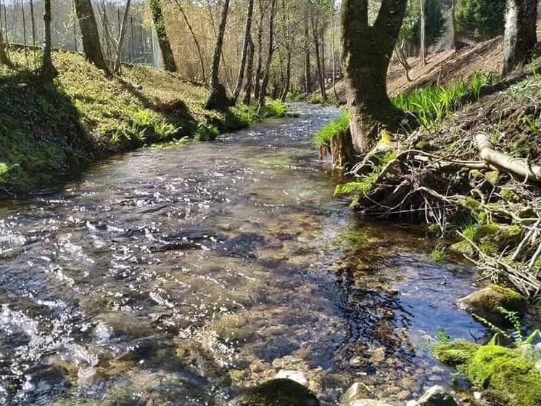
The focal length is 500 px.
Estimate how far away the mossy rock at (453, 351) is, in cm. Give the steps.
Endpoints: (432, 354), (480, 346)
Real span ≈ 29.5 cm
Apparent span = √((480 − 432)² + (354 − 346)²) = 49 px
Distance = focal length × real span ÷ apparent span = 500 × 29.5 ÷ 49 = 301.0 cm
